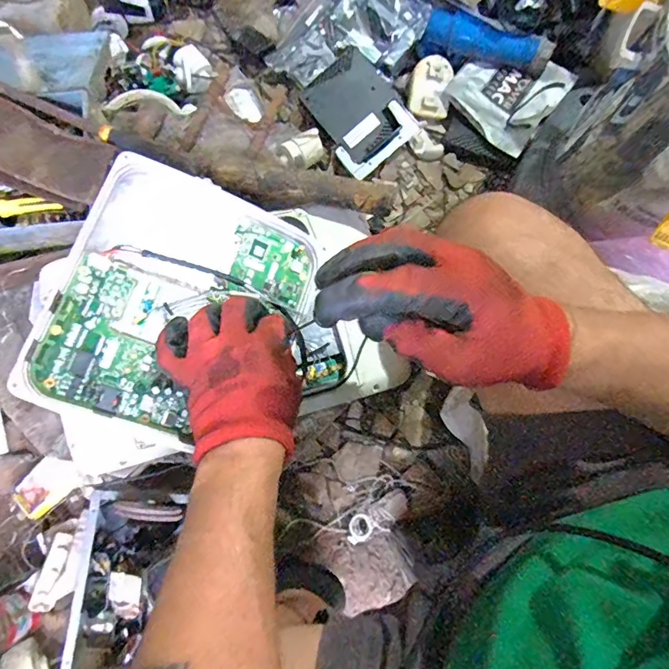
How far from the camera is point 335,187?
487 mm

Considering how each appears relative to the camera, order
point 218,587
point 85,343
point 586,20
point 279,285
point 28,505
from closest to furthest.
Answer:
point 218,587
point 85,343
point 279,285
point 28,505
point 586,20

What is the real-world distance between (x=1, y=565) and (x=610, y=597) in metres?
0.871

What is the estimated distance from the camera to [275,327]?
377mm

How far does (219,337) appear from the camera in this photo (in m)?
0.362

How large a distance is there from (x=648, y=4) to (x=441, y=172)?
39.7 centimetres

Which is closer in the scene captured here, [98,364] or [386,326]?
[386,326]

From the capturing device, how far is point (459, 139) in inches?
36.81

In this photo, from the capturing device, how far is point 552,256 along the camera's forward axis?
35.2 centimetres

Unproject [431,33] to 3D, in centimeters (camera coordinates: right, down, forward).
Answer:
(18.8, -58.5, 89.6)

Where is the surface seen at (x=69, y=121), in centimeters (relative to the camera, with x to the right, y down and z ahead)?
(-27.0, -21.7, 47.1)

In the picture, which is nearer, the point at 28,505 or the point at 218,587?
the point at 218,587

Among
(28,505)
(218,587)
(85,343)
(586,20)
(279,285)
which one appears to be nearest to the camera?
(218,587)

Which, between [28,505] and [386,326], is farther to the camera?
[28,505]

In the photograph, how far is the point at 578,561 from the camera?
28.6 cm

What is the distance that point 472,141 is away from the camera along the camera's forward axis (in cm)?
92.1

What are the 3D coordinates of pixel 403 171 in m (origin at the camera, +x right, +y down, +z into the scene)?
(0.138, -0.328, 0.927)

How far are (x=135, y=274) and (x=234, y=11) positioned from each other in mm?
912

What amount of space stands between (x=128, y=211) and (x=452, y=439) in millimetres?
646

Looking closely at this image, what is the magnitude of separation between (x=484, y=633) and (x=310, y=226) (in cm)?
38.8

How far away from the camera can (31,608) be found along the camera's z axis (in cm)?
67.8

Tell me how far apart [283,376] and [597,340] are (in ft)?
0.714

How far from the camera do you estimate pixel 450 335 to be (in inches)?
10.74
